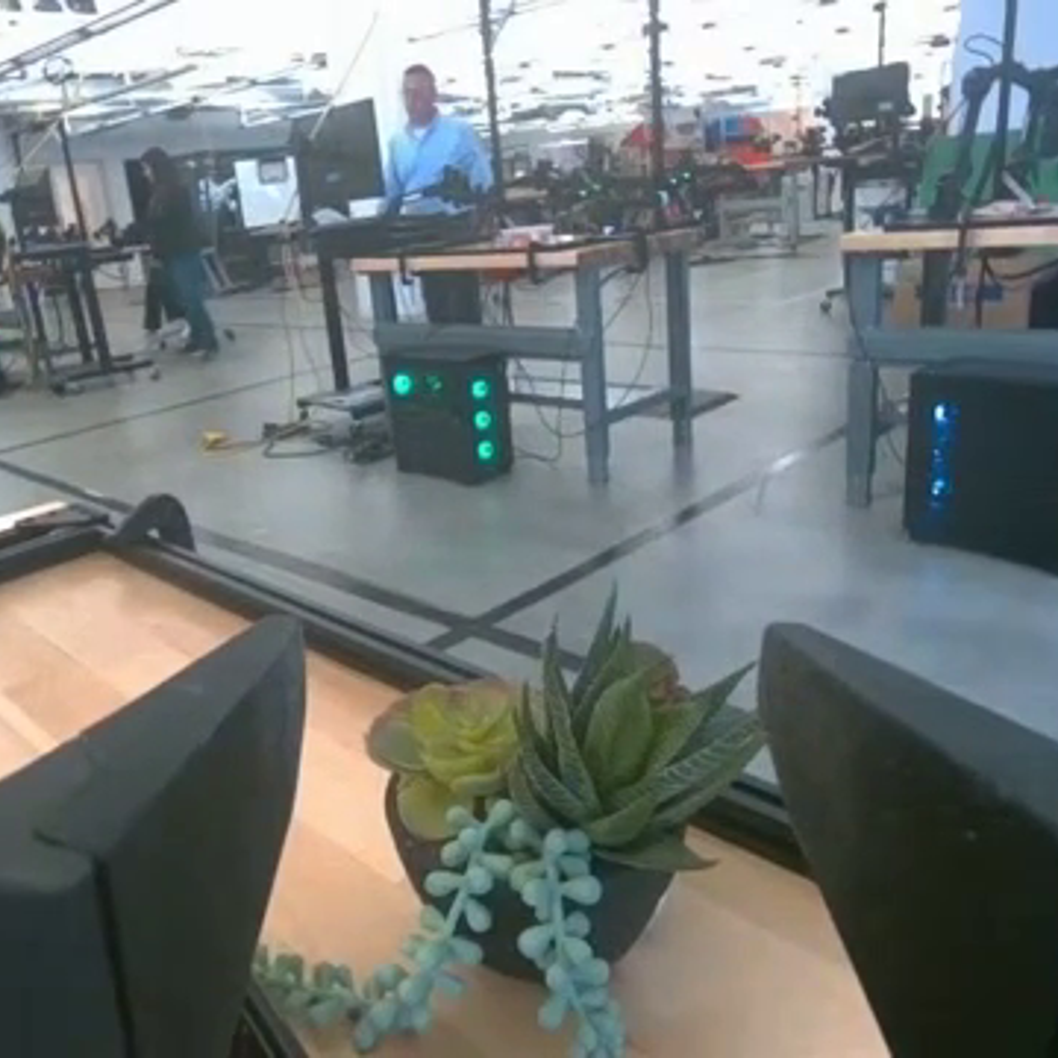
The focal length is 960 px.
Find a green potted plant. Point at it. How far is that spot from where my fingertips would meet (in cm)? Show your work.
Where the fingertips would meet: pixel (534, 688), depth ≈ 10.9 cm
Green potted plant: pixel (556, 777), depth ≈ 28.9 cm
Ahead = object depth - fingertip depth = 28.9 - 10.9 = 18.0 cm
Right of the fingertips ≈ 2.4 cm
Down from the fingertips ≈ 5.8 cm
Straight-line distance = √(ahead² + right² + down²) = √(18.0² + 2.4² + 5.8²) = 19.1 cm
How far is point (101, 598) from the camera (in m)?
0.68
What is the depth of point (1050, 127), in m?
2.79
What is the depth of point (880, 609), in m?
2.29
